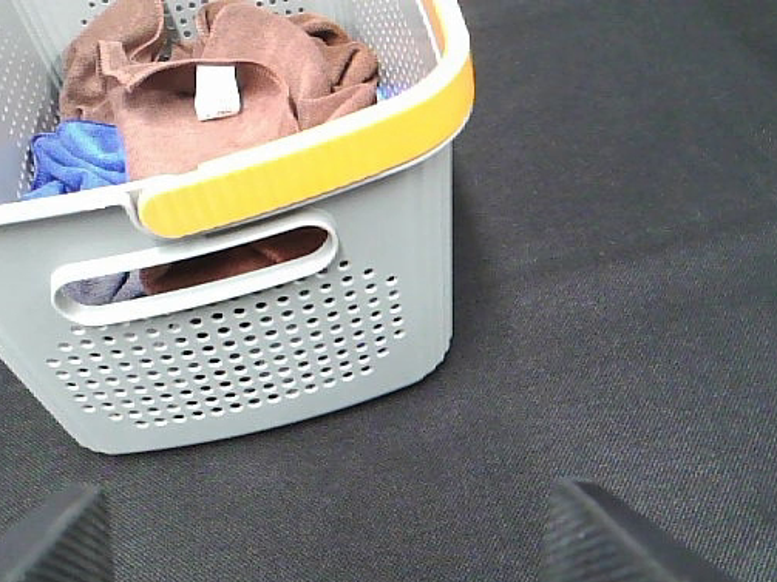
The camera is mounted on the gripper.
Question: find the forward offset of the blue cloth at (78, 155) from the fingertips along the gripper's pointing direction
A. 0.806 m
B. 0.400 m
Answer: B

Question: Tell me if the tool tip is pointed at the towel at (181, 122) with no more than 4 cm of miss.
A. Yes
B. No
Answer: B

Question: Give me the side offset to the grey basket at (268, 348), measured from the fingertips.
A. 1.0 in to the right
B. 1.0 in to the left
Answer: B

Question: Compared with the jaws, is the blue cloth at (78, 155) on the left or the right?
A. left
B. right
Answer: A

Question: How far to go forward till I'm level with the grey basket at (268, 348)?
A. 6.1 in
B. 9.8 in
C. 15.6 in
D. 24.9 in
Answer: B

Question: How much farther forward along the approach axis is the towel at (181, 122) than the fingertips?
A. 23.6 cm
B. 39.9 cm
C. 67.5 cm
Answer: B

